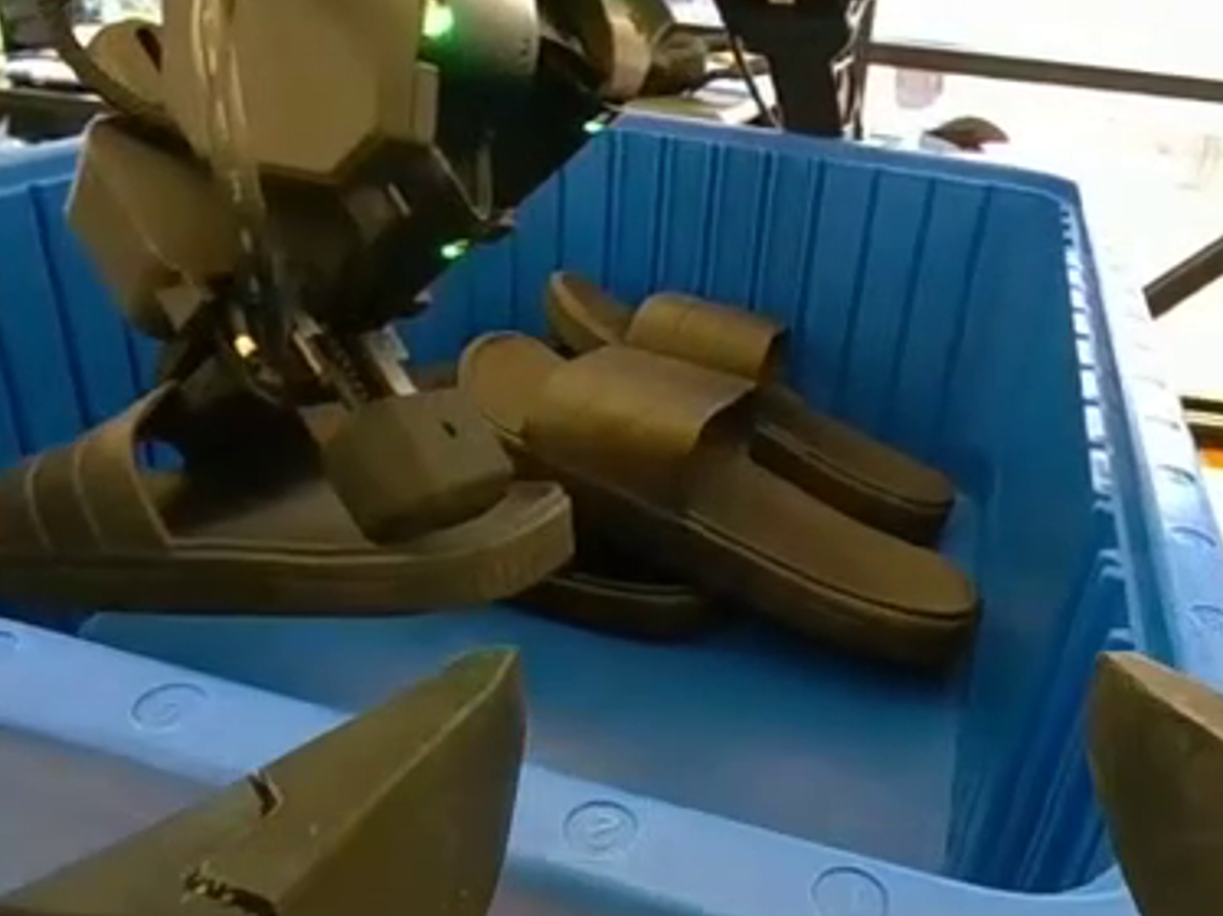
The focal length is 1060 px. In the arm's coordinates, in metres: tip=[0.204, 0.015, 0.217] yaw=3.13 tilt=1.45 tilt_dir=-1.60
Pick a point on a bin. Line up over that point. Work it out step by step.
Bin: pixel (815, 914)
Going straight down, the gripper lands at: (774, 903)
Error right in the picture ≈ 0.005 m
Error up in the picture ≈ -0.002 m
Picture right, in the arm's axes = (cos(yaw), sin(yaw)) = (cos(3.13), sin(3.13)) = (-1.000, 0.012)
Picture up, in the arm's axes = (-sin(yaw), cos(yaw)) = (-0.012, -1.000)
Move = error right * picture right + error up * picture up = 0.005 * (-1.000, 0.012) + (-0.002) * (-0.012, -1.000) = (-0.005, 0.002) m
Goal = tip + move = (0.204, 0.015) + (-0.005, 0.002) = (0.199, 0.017) m
Distance to move = sqrt((-0.005)^2 + 0.002^2) = 0.005 m
Already lined up (within 0.02 m)? 0.005 < 0.02, so yes
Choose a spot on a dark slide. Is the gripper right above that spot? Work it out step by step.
Dark slide: pixel (626, 423)
Going straight down, the gripper lands at: (774, 903)
Error right in the picture ≈ -0.037 m
Error up in the picture ≈ 0.347 m
Picture right, in the arm's axes = (cos(yaw), sin(yaw)) = (cos(3.13), sin(3.13)) = (-1.000, 0.012)
Picture up, in the arm's axes = (-sin(yaw), cos(yaw)) = (-0.012, -1.000)
Move = error right * picture right + error up * picture up = -0.037 * (-1.000, 0.012) + 0.347 * (-0.012, -1.000) = (0.033, -0.347) m
Goal = tip + move = (0.204, 0.015) + (0.033, -0.347) = (0.237, -0.332) m
Distance to move = sqrt(0.033^2 + (-0.347)^2) = 0.349 m
Lined up (within 0.02 m)? 0.349 >= 0.02, so no
